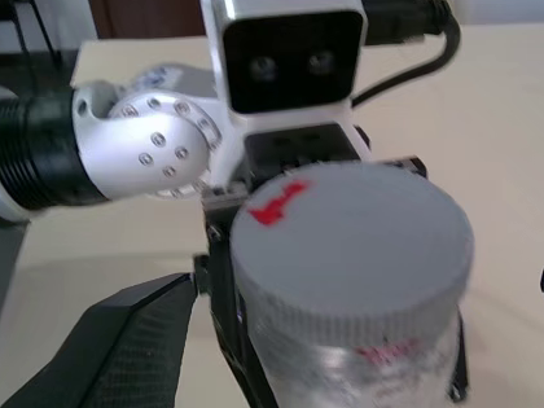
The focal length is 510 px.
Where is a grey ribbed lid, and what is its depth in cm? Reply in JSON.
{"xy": [354, 251], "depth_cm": 9.7}
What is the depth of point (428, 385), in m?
0.108
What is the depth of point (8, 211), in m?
0.239
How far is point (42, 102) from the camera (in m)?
0.230
